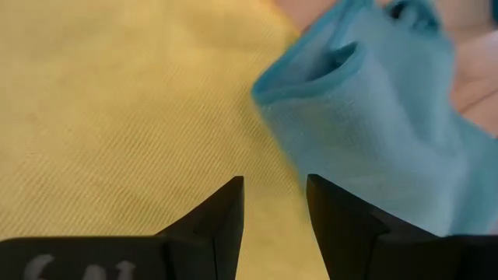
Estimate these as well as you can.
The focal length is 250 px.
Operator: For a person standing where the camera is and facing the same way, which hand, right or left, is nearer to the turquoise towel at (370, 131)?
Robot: right
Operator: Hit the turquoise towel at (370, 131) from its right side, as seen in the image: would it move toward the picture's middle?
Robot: yes
